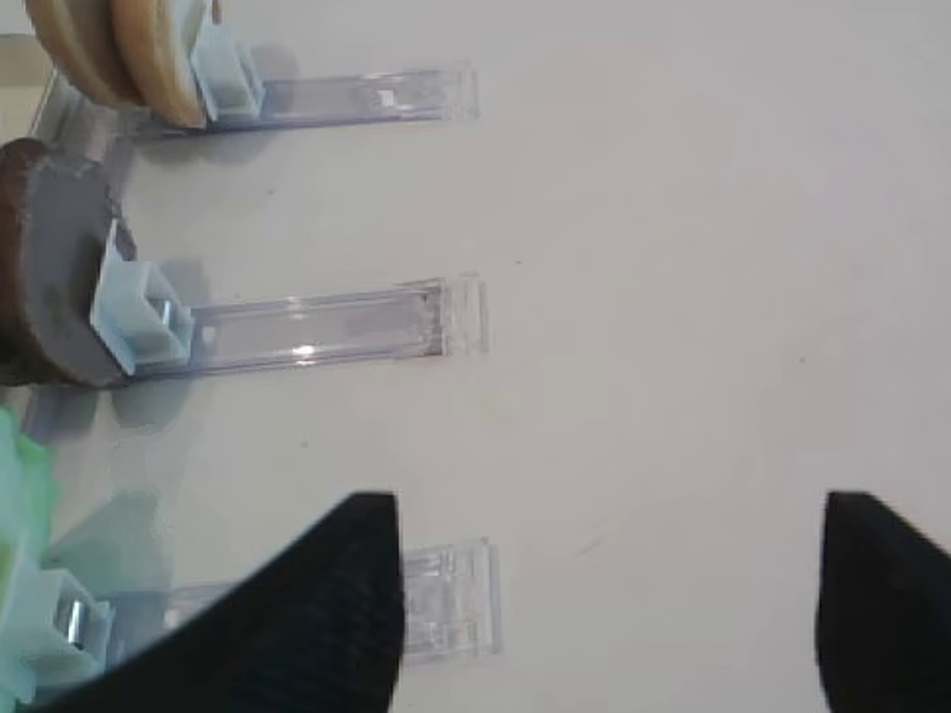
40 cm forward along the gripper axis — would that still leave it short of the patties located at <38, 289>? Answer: Nope.
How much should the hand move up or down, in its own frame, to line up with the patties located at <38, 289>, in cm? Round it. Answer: Move the gripper 3 cm down.
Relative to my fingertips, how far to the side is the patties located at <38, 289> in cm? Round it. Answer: 19 cm to the left, approximately.
